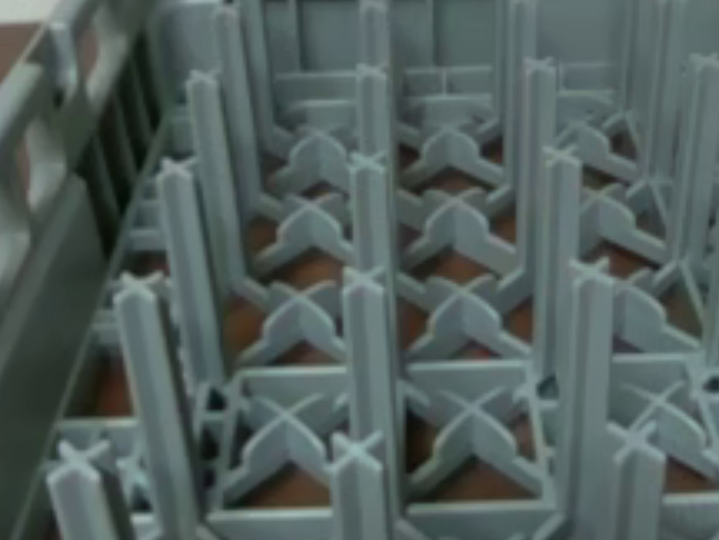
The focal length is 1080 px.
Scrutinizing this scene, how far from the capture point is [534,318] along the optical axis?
36.7 cm

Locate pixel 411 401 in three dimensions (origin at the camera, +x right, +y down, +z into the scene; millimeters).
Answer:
(16, 38, 328)

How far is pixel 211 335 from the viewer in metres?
0.335

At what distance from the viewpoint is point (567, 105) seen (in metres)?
0.473

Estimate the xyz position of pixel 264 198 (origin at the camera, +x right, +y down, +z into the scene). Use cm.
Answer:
(-3.6, -2.9, 42.8)

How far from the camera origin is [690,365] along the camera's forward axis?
334mm

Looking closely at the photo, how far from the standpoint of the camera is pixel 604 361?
0.873 feet

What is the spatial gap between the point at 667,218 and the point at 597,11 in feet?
0.396

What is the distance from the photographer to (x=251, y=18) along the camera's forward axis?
0.473m

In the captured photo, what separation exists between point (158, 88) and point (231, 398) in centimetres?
18.6

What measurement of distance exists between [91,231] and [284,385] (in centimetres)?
9.3

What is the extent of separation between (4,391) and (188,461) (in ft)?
0.178

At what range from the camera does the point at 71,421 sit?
33.8 centimetres

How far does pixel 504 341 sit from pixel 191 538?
0.375 ft

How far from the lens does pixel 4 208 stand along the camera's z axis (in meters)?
0.310

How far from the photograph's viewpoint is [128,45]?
0.430 m

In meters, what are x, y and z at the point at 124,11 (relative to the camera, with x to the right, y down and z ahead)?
(-0.093, -0.104, 0.431)
